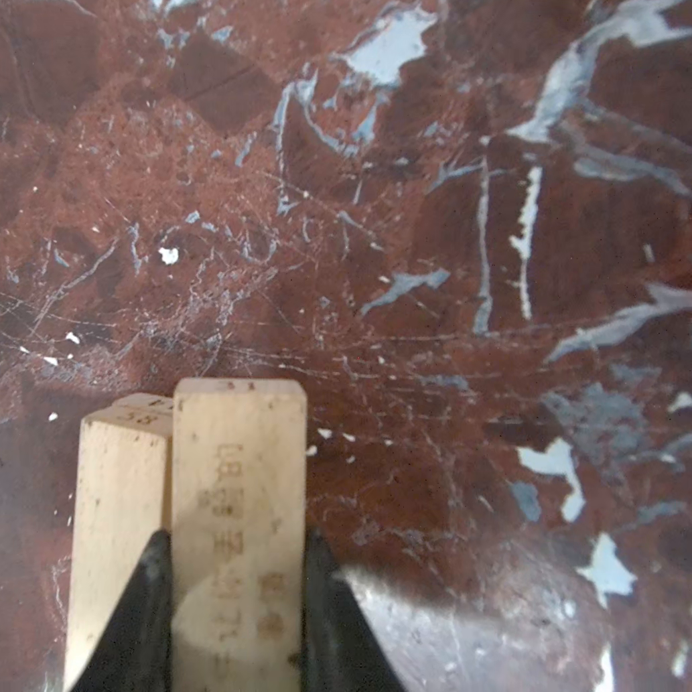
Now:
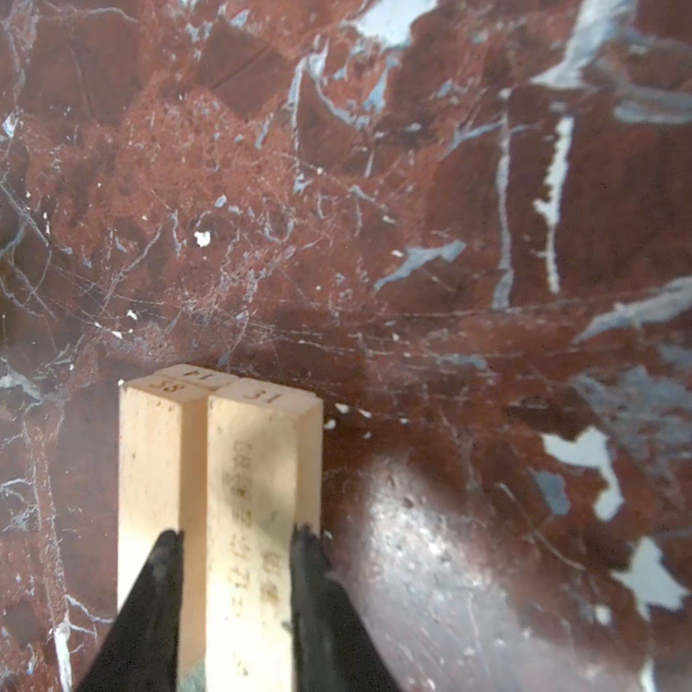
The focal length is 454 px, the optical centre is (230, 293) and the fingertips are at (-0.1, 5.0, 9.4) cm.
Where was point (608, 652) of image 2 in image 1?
[575, 643]
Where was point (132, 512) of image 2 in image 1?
[91, 570]
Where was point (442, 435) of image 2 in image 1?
[426, 454]
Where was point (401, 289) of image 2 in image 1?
[387, 313]
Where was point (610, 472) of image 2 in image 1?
[574, 478]
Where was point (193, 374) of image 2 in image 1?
[158, 403]
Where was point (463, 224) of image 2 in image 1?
[447, 254]
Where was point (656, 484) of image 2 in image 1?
[611, 485]
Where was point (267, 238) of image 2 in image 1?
[246, 258]
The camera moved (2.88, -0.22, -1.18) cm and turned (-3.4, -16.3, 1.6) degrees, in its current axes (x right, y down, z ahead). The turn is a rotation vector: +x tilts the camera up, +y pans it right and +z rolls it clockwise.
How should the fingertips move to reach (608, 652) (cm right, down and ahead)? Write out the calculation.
Same point in image 1: (575, 643)
Lens distortion: small
Without the rotation = (575, 643) rotated by (3.4, 16.3, -1.6) degrees = (828, 693)
Shift in x = 828 - 608 = 220 px
Pixels from centre = 828 - 230 = 598 px
Depth = (focal length * move right - pixels from centre * move ahead) / shift = (454 * 2.88 - 598 * (-1.18)) / 220 = (1307.52 - (-705.64)) / 220 = 2013.16 / 220 = 9.2 cm
Right of the camera: about 7.7 cm
Down from the camera: about 6.8 cm
Offset = (right, down, depth) - fingertips = (7.7, 6.8, 9.2) - (-0.1, 5.0, 9.4) = (7.8, 1.8, -0.2) cm
Between the fingers? no
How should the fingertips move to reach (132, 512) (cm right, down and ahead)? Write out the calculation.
Same point in image 1: (91, 570)
Lens distortion: small
Without the rotation = (91, 570) rotated by (3.4, 16.3, -1.6) degrees = (233, 526)
Shift in x = 233 - 132 = 101 px
Pixels from centre = 233 - 230 = 3 px
Depth = (focal length * move right - pixels from centre * move ahead) / shift = (454 * 2.88 - 3 * (-1.18)) / 101 = (1307.52 - (-3.54)) / 101 = 1311.06 / 101 = 13.0 cm
Right of the camera: about -2.8 cm
Down from the camera: about 5.9 cm
Offset = (right, down, depth) - fingertips = (-2.8, 5.9, 13.0) - (-0.1, 5.0, 9.4) = (-2.7, 0.9, 3.6) cm
Between the fingers? no
